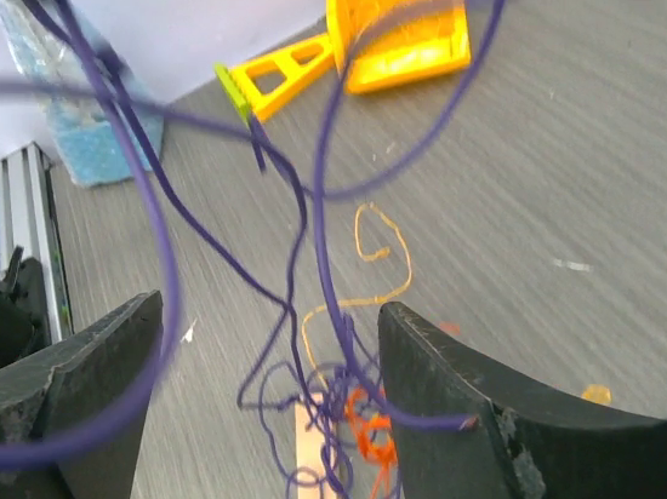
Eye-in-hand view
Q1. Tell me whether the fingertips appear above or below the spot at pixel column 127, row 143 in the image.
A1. below

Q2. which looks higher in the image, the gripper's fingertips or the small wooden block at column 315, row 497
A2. the gripper's fingertips

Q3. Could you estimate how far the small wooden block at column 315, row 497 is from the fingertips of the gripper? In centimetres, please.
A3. 21.7

